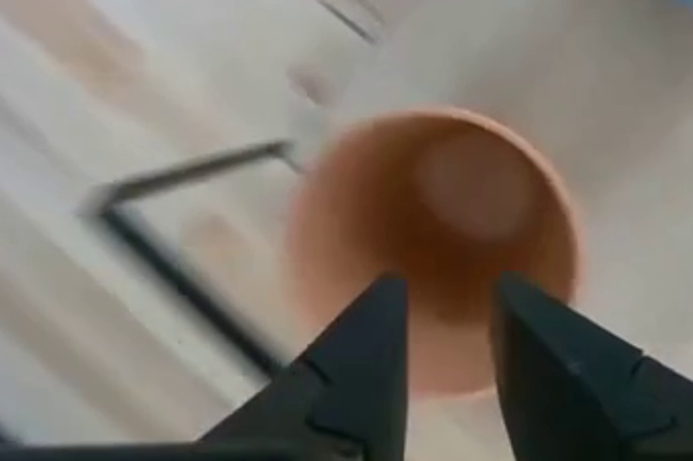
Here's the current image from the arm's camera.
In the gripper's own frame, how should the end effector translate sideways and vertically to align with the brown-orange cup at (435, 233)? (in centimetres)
0.3 cm to the right, 6.0 cm down.
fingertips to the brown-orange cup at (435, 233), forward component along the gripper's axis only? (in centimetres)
15.9 cm.
